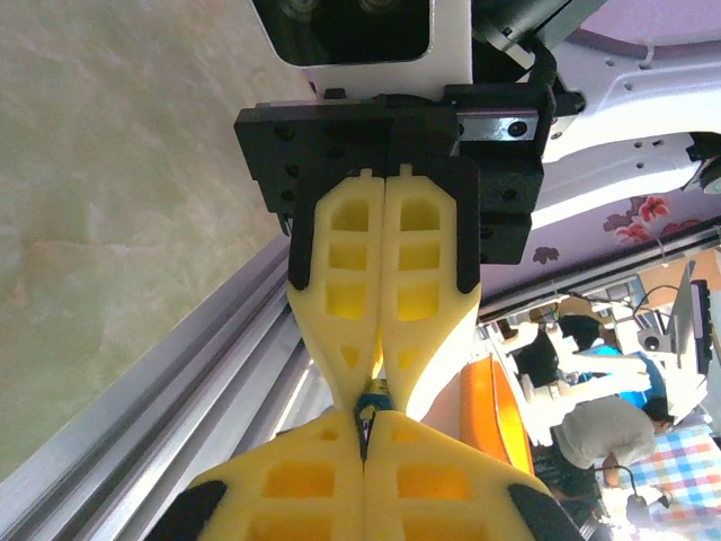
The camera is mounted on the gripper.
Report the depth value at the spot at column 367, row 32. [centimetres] 10.7 centimetres
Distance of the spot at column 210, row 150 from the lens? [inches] 14.2 inches
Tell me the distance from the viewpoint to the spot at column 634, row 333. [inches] 31.7 inches
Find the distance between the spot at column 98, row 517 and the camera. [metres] 0.186 metres
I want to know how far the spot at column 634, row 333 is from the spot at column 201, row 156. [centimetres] 80.4 centimetres
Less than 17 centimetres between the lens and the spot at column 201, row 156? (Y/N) N
